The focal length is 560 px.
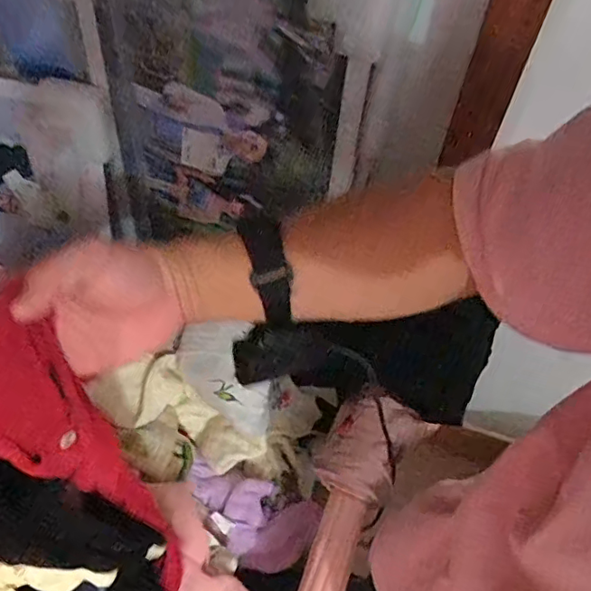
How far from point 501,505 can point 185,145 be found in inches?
25.14

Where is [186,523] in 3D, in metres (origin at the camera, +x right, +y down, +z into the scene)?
(-0.125, 0.263, 0.617)

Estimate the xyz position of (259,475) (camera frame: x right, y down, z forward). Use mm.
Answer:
(-51, 254, 767)

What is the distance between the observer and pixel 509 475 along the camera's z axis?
1.272ft

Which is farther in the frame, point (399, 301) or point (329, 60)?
point (329, 60)

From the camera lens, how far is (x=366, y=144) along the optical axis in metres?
0.74

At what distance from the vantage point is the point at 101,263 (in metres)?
0.33

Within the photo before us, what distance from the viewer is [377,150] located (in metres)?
0.74

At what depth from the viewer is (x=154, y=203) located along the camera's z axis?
90.5 centimetres

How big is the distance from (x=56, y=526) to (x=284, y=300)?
1.226 ft

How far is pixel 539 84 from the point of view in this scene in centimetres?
40.9

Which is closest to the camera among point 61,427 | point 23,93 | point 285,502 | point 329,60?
point 61,427

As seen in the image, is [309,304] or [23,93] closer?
[309,304]

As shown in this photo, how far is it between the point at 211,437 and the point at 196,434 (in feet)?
0.13

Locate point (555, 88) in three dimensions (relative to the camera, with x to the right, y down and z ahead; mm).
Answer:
(176, -140, 415)

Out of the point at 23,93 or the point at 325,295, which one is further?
the point at 23,93

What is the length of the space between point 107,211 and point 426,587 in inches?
28.69

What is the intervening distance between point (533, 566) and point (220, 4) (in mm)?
647

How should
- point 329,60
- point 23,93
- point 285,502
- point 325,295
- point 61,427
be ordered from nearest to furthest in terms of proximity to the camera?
1. point 61,427
2. point 325,295
3. point 329,60
4. point 285,502
5. point 23,93

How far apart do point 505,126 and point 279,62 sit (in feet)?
1.10

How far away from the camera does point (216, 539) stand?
652 mm

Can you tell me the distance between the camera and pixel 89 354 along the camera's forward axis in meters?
0.37

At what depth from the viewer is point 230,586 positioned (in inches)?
23.28
